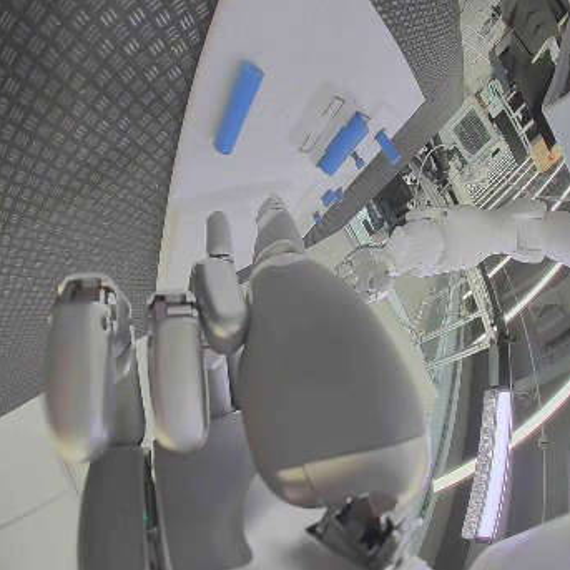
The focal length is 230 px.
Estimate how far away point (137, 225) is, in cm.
17.1
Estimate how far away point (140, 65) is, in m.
0.081
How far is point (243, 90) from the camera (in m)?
0.107
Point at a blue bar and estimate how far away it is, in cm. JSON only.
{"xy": [238, 107], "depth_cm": 11.3}
